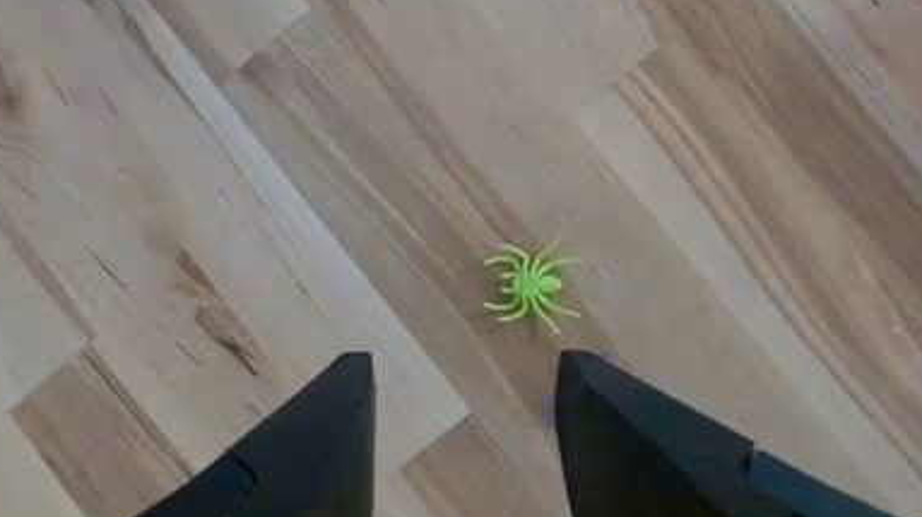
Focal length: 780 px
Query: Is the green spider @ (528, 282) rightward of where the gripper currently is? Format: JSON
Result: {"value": true}
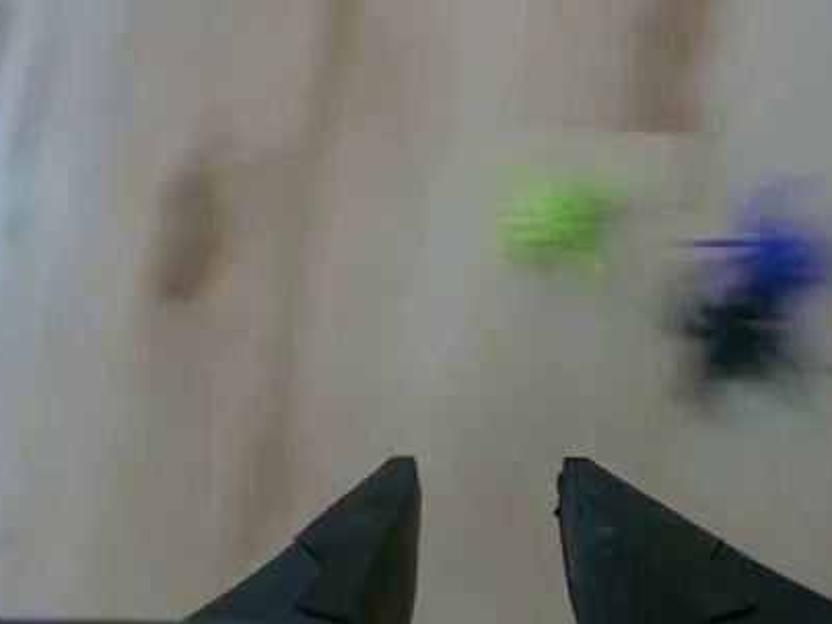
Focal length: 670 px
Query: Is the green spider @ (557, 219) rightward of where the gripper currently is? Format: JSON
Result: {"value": true}
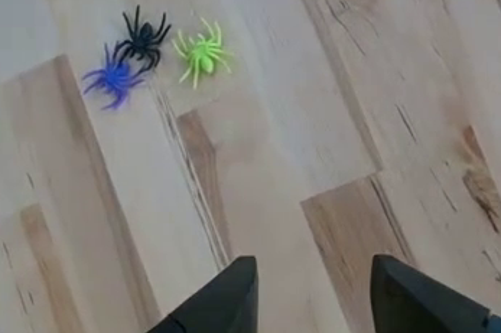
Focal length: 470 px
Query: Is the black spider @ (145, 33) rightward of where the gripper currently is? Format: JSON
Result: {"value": false}
